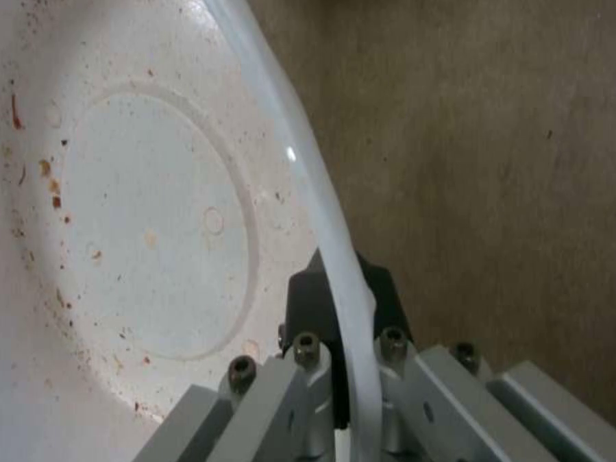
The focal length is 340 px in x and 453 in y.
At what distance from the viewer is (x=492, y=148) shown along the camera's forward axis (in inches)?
25.66

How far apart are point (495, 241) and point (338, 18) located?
1.539 ft

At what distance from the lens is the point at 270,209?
0.472ft

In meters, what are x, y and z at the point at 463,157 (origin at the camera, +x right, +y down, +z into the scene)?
(0.312, -0.109, 0.668)

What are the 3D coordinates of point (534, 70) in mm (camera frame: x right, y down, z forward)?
(419, -223, 615)

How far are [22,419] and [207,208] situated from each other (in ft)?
0.44

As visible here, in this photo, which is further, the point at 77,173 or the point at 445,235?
the point at 445,235

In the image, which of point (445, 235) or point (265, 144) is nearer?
point (265, 144)

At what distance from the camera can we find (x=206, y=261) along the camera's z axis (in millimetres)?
157

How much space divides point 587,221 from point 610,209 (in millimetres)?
39

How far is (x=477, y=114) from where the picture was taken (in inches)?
25.59

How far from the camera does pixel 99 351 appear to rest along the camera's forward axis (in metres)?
0.19

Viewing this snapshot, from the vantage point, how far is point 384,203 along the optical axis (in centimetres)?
72.0

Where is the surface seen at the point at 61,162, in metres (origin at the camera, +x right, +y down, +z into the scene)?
(-0.122, -0.025, 0.163)

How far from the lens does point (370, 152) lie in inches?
28.05

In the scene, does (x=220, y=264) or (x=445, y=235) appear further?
(x=445, y=235)

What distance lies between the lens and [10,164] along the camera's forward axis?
0.16m

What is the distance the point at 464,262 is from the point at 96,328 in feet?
2.23

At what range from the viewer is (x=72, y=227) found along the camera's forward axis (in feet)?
0.56

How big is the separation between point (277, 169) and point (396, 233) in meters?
0.62

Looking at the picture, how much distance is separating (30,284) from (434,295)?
0.70 m
